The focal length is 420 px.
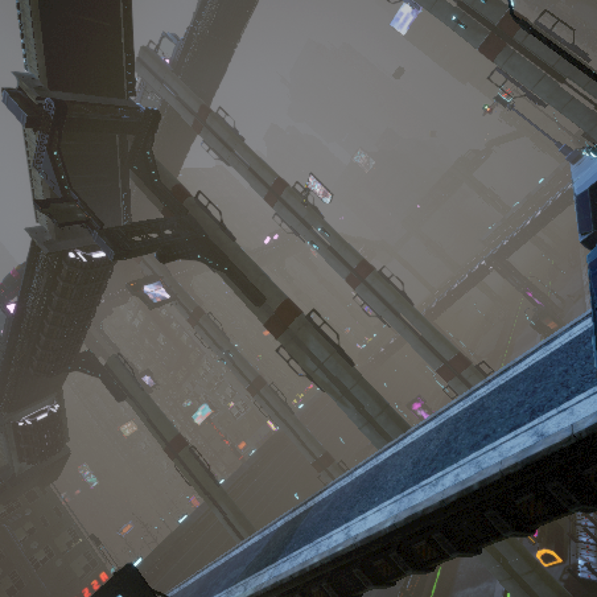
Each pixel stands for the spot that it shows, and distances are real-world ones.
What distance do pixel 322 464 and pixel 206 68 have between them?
119 ft

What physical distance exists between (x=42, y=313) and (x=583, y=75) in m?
31.9

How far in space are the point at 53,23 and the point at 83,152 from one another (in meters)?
5.65

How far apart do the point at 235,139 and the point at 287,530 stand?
27.9 meters

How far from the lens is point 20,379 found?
28.5 meters

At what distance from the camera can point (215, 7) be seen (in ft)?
108

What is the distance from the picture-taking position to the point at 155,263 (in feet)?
136

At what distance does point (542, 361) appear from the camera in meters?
9.62

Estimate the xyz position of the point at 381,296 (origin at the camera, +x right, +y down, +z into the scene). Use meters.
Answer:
(5.76, -0.10, 30.54)

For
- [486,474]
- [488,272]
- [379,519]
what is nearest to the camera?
[486,474]

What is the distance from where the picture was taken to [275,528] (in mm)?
16061

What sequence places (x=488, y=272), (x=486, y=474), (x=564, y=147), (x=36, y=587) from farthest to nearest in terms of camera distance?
(x=488, y=272)
(x=36, y=587)
(x=564, y=147)
(x=486, y=474)

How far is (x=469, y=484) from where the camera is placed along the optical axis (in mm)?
7248

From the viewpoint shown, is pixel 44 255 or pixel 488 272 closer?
pixel 44 255

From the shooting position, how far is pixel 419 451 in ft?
35.5

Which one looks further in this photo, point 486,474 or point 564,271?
point 564,271

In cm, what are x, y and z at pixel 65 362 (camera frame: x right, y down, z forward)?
(-1659, 458, 2879)

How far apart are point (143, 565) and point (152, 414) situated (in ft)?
51.6

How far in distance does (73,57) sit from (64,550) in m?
45.6

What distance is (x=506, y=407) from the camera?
8.92m

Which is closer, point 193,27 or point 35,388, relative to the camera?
point 35,388

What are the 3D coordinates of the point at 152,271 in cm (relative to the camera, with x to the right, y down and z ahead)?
(-1486, -269, 4184)

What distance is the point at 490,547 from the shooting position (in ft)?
65.8
